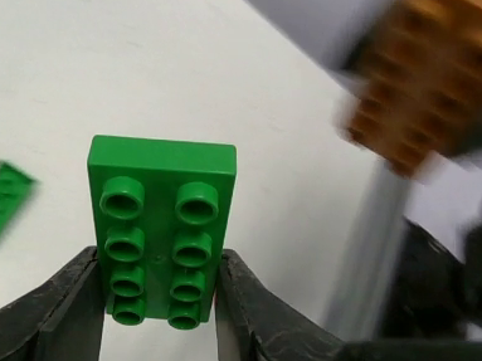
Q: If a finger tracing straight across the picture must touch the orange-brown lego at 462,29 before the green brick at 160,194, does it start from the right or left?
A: right
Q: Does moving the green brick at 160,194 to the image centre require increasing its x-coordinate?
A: yes
